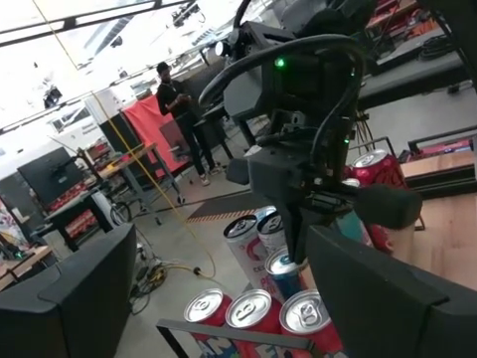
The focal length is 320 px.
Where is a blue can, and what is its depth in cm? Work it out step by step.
Pixel: (283, 269)
Opposite edges: (272, 280), (297, 266)
Size in the image = sqrt((297 - 272)^2 + (280 - 266)^2) = 29 px
Real size: about 3.2 cm
Distance = focal length * real size / size in the image = 320 * 3.2 / 29 = 35.3 cm
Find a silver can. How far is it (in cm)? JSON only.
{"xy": [270, 225], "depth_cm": 41.5}
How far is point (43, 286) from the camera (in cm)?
6.3
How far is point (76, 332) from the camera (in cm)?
6.3
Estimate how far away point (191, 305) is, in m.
0.41
